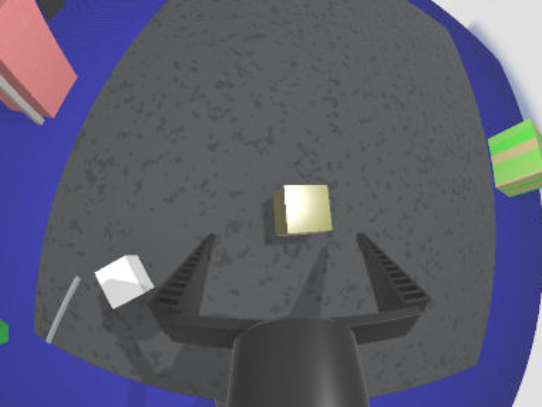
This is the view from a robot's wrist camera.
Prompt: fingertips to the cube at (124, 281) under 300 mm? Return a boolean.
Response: True

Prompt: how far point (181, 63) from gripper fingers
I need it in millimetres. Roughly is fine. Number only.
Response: 206

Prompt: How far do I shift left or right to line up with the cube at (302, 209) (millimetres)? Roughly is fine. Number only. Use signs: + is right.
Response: 11

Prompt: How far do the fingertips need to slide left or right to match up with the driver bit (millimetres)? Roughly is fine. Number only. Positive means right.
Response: -190

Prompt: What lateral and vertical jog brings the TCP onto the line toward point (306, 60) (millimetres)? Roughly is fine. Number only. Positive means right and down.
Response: [29, -129]

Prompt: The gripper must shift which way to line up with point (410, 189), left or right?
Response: right

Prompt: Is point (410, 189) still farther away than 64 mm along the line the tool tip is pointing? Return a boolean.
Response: True

